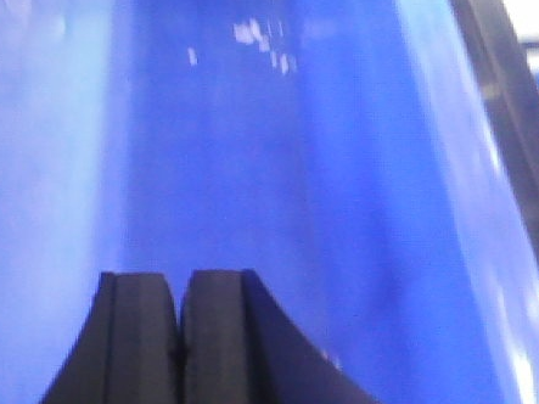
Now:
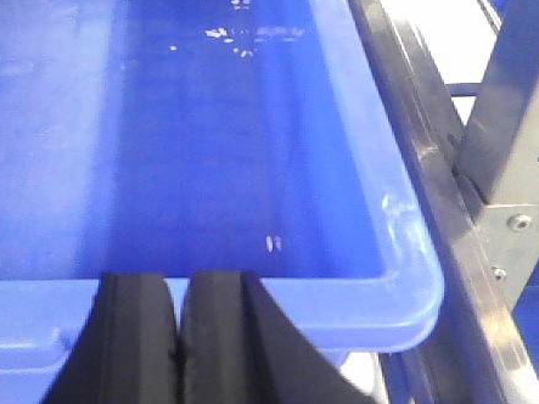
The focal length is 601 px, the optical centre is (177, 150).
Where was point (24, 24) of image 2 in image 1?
[1, 22]
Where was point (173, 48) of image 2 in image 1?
[193, 59]
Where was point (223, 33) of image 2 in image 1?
[257, 36]
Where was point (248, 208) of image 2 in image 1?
[298, 314]
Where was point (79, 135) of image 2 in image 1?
[75, 196]
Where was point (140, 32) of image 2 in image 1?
[149, 33]
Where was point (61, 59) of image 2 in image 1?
[49, 75]
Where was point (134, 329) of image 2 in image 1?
on the gripper
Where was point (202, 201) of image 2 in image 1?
hidden
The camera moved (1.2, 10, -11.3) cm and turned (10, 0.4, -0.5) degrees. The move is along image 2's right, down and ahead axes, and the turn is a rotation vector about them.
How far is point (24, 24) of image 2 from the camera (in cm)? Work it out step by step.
In image 1: (1, 22)
Lens distortion: small
Corrected for the turn = (1, 22) rotated by (-10, -0.4, 0.5) degrees = (1, 127)
Disparity in y = 127 - 24 = 103 px
Pixels from centre = 127 - 150 = -23 px
Depth = (focal length · move down - pixels from centre · move ahead) / disparity = (601 · 10 - (-23) · (-11.3)) / 103 = (6010 - 259.9) / 103 = 5750.1 / 103 = 55.8 cm
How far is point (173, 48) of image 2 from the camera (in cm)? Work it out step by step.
In image 1: (193, 59)
Lens distortion: small
Corrected for the turn = (193, 59) rotated by (-10, -0.4, 0.5) degrees = (189, 165)
Disparity in y = 165 - 48 = 117 px
Pixels from centre = 165 - 150 = 15 px
Depth = (focal length · move down - pixels from centre · move ahead) / disparity = (601 · 10 - 15 · (-11.3)) / 117 = (6010 - (-169.5)) / 117 = 6179.5 / 117 = 52.8 cm
